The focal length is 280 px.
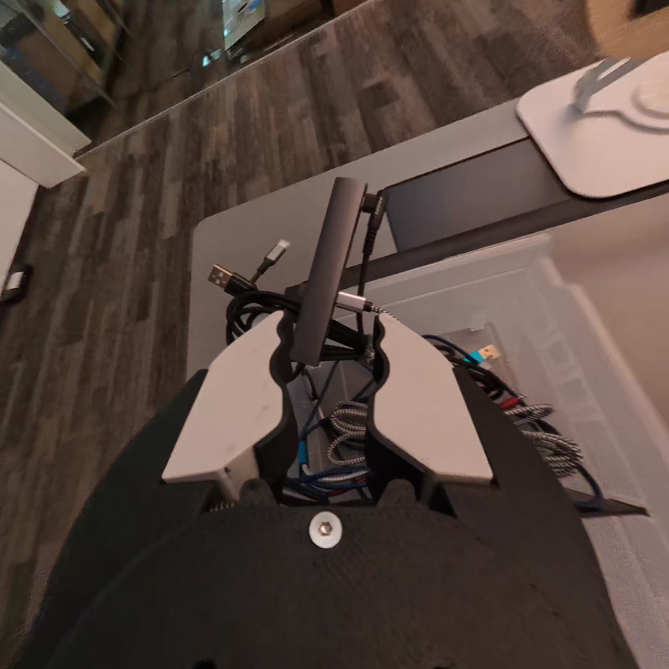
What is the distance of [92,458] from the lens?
1.255 meters

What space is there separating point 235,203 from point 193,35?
88.99 inches

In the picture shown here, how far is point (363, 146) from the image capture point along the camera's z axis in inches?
54.50

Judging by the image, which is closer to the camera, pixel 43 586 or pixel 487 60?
pixel 43 586

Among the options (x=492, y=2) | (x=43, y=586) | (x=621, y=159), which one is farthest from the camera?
(x=492, y=2)

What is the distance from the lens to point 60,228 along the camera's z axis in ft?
6.734

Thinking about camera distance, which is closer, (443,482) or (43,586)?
(443,482)

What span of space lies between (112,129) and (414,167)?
125.19 inches

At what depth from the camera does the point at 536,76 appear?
47.51 inches

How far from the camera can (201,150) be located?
1.816 meters

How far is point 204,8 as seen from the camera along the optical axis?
261.9cm

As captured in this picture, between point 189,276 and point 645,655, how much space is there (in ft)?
5.469

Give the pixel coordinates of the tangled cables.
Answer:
(347, 427)

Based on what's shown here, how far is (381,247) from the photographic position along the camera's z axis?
31.2cm

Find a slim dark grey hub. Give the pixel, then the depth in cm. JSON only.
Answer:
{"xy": [327, 269], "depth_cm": 17.6}

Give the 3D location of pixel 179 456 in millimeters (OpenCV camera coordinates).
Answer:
(-37, 29, 66)

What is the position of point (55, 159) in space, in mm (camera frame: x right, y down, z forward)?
(-2131, -1340, 2147)

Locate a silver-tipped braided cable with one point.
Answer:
(356, 302)

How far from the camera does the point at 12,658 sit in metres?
1.066

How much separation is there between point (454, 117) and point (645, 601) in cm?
162.5
